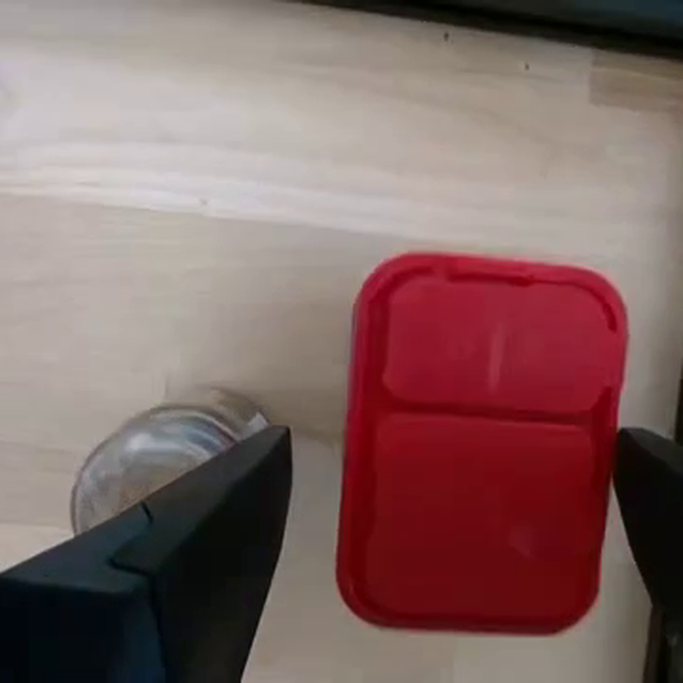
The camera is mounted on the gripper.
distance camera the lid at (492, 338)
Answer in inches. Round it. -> 4 inches
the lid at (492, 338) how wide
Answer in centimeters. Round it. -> 5 centimeters
